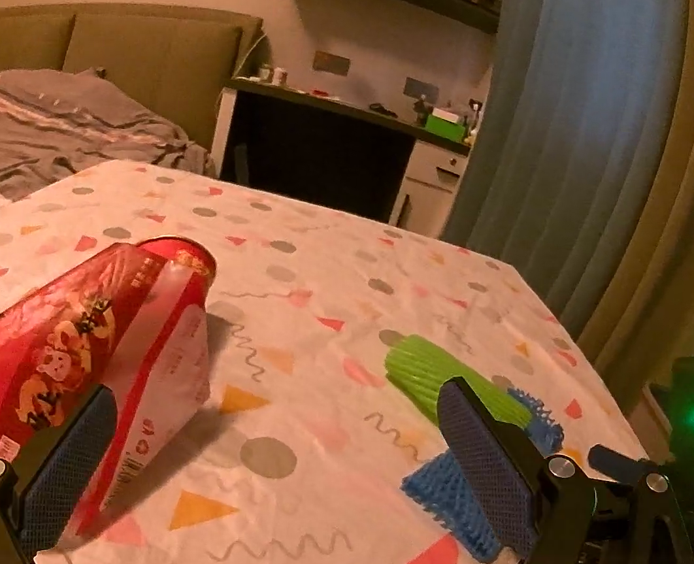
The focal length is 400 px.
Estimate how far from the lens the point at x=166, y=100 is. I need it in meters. Around 1.463 meters
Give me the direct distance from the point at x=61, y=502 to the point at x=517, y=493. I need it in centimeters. Around 9.9 centimeters
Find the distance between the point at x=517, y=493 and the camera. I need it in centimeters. Around 7.0 centimeters
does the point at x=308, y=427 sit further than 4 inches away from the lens Yes
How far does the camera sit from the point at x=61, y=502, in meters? Around 0.061 meters
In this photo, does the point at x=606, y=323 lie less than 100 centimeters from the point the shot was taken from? Yes
